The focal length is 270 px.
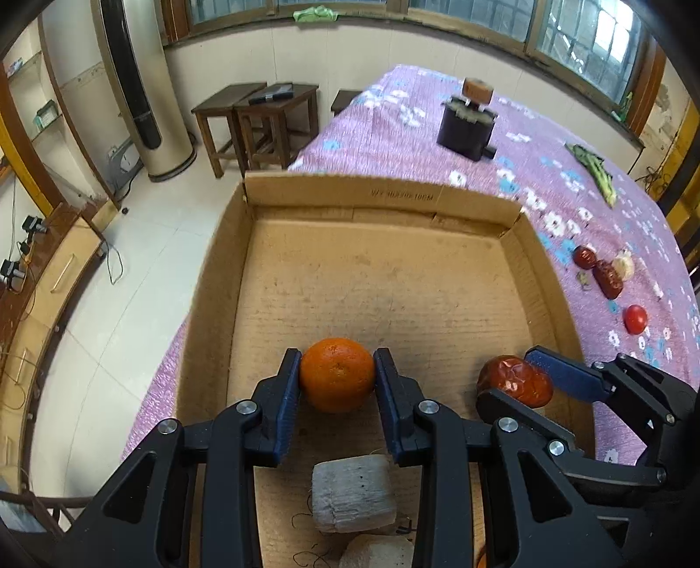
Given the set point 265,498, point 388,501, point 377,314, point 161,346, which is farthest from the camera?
point 161,346

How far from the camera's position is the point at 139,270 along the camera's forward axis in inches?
42.02

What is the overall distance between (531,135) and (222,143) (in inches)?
60.88

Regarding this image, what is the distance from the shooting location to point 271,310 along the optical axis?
144 mm

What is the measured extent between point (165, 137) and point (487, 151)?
5.633ft

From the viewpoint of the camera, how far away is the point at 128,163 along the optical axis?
4.342ft

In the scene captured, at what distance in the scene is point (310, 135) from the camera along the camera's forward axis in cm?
132.7

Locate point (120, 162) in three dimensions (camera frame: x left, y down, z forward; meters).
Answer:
(1.468, -0.849, 1.246)

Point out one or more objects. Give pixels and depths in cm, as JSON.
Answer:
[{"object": "orange mandarin", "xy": [336, 373], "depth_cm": 10.1}, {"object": "cardboard box", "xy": [463, 202], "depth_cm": 16.5}]

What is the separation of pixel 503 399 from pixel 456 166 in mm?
227

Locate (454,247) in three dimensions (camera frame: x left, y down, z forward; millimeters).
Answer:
(-84, -28, 180)

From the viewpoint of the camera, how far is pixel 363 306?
5.92 inches

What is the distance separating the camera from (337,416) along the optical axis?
0.391 ft

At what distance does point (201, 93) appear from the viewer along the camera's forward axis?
121.3cm

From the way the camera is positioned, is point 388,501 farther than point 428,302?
No

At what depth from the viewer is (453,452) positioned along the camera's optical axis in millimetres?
57

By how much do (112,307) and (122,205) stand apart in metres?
0.803

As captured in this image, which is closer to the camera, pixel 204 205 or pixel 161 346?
pixel 161 346
